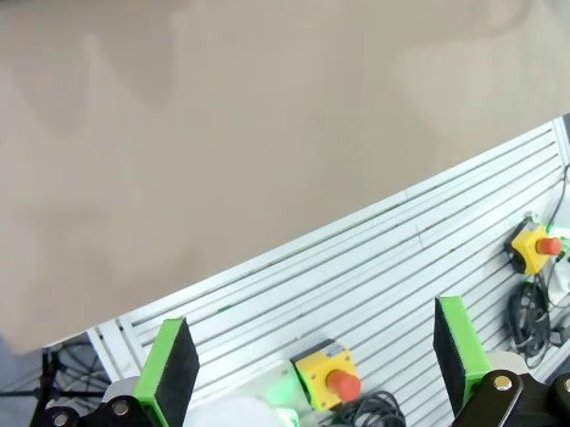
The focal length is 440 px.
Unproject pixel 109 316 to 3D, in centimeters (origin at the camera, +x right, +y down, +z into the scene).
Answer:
(-17.5, 10.4, 41.0)

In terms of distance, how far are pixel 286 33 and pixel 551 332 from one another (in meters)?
0.857

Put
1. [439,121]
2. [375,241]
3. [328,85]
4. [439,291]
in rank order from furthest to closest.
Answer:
[439,291] → [375,241] → [439,121] → [328,85]

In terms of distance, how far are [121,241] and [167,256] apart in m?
0.049

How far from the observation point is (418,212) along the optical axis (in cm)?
72.4

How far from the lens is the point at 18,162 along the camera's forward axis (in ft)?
1.224

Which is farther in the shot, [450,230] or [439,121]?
[450,230]

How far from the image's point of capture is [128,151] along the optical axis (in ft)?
1.364

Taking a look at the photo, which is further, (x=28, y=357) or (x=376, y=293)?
(x=28, y=357)

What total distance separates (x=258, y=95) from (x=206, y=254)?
0.179m

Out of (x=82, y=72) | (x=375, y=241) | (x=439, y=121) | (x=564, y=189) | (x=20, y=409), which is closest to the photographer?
(x=82, y=72)

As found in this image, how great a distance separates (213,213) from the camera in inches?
17.75

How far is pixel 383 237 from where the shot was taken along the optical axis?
0.698m

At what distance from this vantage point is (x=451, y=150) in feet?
1.886

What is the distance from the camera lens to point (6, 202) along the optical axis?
1.211 ft

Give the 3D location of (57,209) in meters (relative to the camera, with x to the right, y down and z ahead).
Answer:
(-0.219, -0.002, 0.389)

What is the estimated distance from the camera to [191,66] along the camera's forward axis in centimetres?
43.8

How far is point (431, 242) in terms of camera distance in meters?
0.737

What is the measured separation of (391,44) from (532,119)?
0.311 meters

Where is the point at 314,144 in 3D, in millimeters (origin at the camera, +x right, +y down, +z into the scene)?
(33, -78, 494)

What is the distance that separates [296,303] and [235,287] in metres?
0.096

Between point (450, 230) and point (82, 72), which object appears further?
point (450, 230)

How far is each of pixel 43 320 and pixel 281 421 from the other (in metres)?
0.342
